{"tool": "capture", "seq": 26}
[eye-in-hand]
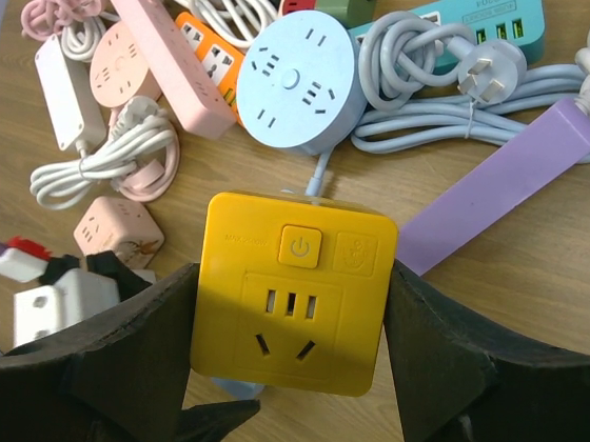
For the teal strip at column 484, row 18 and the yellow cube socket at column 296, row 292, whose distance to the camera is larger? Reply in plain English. Between the yellow cube socket at column 296, row 292 and the teal strip at column 484, row 18, the one that lies farther from the camera is the teal strip.
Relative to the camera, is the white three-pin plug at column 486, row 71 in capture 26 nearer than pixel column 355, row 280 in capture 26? No.
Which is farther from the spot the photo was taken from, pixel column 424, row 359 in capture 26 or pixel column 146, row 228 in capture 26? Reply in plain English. Of pixel column 424, row 359 in capture 26 and pixel column 146, row 228 in capture 26, the more distant from the viewpoint is pixel column 146, row 228 in capture 26.
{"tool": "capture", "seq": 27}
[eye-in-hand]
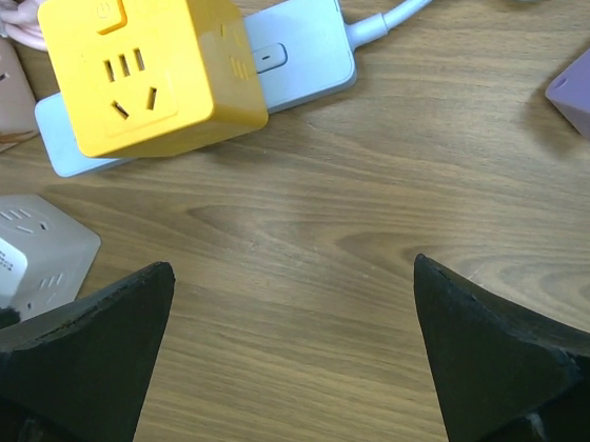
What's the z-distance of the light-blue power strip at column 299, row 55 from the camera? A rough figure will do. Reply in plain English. The camera sees the light-blue power strip at column 299, row 55 at a depth of 187 mm.
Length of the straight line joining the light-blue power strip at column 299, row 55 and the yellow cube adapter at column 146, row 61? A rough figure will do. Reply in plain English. Straight-line distance, the light-blue power strip at column 299, row 55 to the yellow cube adapter at column 146, row 61: 72 mm.
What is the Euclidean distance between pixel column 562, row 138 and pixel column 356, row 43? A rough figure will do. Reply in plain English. The distance separating pixel column 562, row 138 and pixel column 356, row 43 is roughly 109 mm.
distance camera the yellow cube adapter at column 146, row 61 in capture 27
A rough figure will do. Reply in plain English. Seen from the camera, the yellow cube adapter at column 146, row 61 in capture 27 lies at a depth of 143 mm.
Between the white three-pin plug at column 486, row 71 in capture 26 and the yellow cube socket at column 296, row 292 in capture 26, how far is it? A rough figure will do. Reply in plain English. The Euclidean distance from the yellow cube socket at column 296, row 292 in capture 26 to the white three-pin plug at column 486, row 71 in capture 26 measures 199 mm.
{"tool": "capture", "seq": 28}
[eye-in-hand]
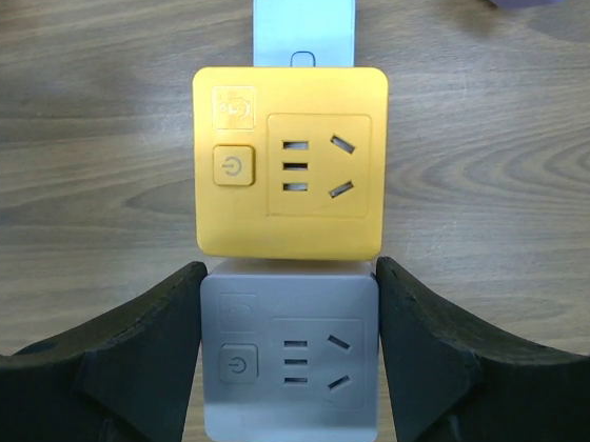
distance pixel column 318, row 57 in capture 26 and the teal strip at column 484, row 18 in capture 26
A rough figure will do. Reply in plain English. The distance of pixel column 318, row 57 in capture 26 from the teal strip at column 484, row 18 in capture 26 is about 111 mm.
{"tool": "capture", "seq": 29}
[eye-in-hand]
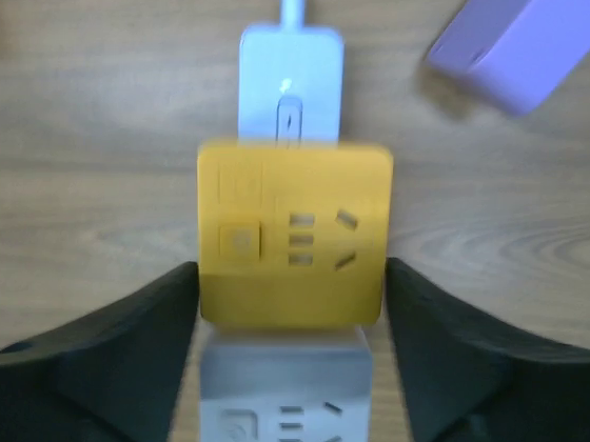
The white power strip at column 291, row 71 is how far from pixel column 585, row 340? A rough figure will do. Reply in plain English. Between pixel column 585, row 340 and the white power strip at column 291, row 71, the distance is 205 mm.
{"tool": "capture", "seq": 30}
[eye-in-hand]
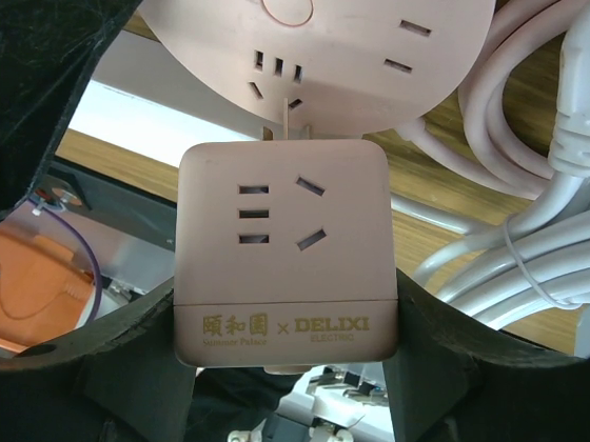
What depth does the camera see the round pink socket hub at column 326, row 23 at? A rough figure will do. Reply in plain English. The round pink socket hub at column 326, row 23 has a depth from the camera of 110 mm.
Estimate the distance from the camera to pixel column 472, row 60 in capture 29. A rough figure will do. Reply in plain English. The camera's distance to pixel column 472, row 60 in capture 29 comes out to 149 mm.
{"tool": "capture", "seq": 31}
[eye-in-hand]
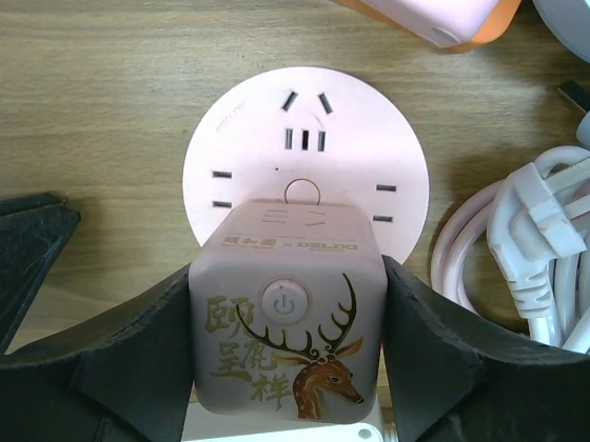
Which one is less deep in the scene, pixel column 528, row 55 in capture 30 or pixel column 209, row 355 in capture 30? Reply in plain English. From the camera's viewpoint, the closer of pixel column 528, row 55 in capture 30 and pixel column 209, row 355 in capture 30 is pixel column 209, row 355 in capture 30.
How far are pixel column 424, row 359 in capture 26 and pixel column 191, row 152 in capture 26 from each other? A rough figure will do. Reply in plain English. The segment joining pixel column 424, row 359 in capture 26 and pixel column 191, row 152 in capture 26 has a length of 374 mm.
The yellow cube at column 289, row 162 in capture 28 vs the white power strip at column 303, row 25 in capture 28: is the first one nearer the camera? Yes.
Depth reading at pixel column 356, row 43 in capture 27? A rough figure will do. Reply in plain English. The distance between the lens and pixel column 356, row 43 in capture 27 is 191 mm.
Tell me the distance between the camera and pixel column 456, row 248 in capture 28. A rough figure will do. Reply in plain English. The camera is separated from pixel column 456, row 248 in capture 28 by 211 mm.
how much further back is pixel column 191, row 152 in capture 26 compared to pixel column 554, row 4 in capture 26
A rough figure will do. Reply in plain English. The camera's distance to pixel column 191, row 152 in capture 26 is greater than its distance to pixel column 554, row 4 in capture 26 by 155 mm.
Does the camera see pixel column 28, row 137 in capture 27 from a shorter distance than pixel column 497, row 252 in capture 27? No.
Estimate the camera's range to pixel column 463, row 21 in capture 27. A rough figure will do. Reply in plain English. The camera depth at pixel column 463, row 21 in capture 27 is 196 mm.
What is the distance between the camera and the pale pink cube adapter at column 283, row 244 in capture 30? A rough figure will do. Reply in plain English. The depth of the pale pink cube adapter at column 283, row 244 in capture 30 is 109 mm.
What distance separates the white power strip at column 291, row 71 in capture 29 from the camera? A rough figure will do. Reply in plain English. The white power strip at column 291, row 71 in capture 29 appears at a camera distance of 175 mm.
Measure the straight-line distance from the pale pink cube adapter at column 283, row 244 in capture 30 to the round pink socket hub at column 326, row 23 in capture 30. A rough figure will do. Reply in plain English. From the pale pink cube adapter at column 283, row 244 in capture 30 to the round pink socket hub at column 326, row 23 in capture 30 it is 60 mm.
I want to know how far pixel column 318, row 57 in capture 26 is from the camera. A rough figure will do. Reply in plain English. Pixel column 318, row 57 in capture 26 appears at a camera distance of 281 mm.
